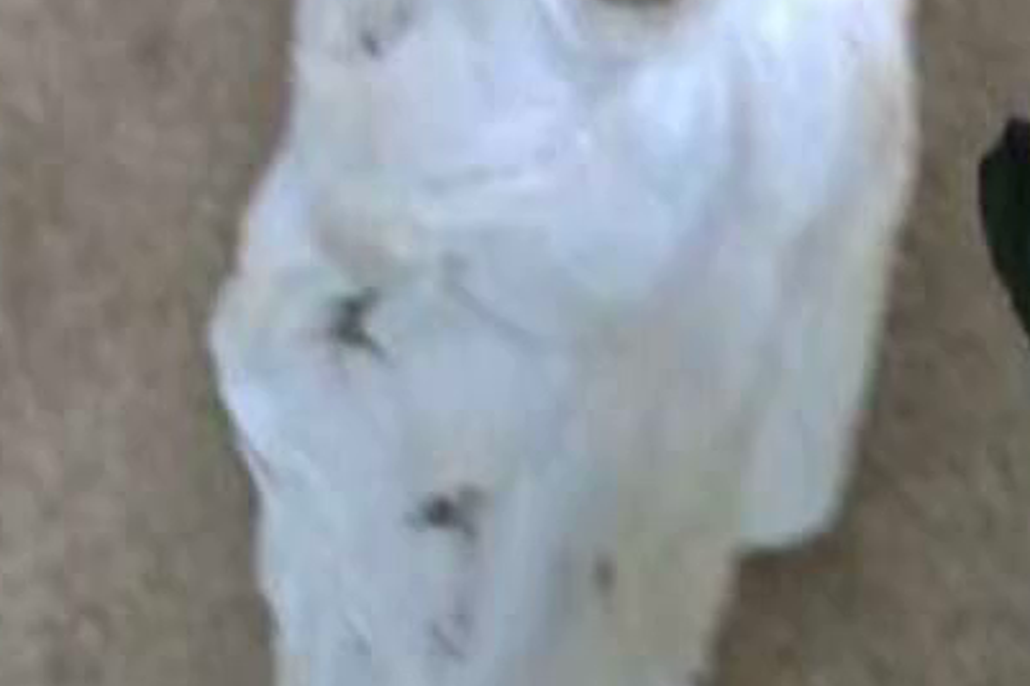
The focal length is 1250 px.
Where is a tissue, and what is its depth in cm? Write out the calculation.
Position in the image: (547, 321)
Edges: (240, 255), (859, 408)
Apparent size = √((859 − 240)² + (408 − 255)²) = 638 px
True size ≈ 8.8 cm
Distance = focal length × true size / apparent size = 1250 × 8.8 / 638 = 17.2 cm
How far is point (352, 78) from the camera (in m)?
0.185
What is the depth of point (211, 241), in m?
0.199
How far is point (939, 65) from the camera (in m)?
0.172
